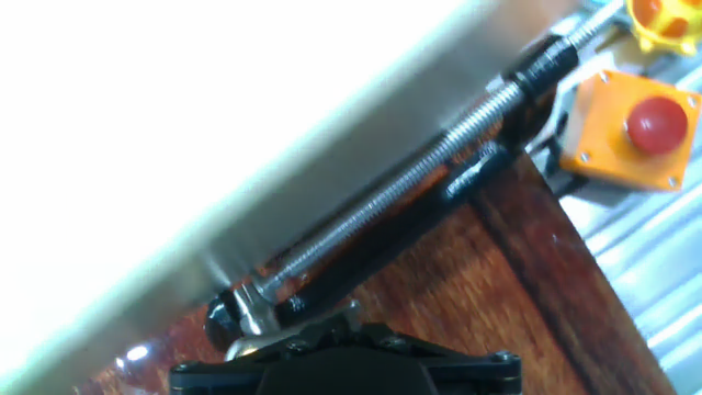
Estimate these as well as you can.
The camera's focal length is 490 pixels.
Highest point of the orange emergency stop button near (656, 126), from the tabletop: 8 cm
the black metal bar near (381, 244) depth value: 37 cm
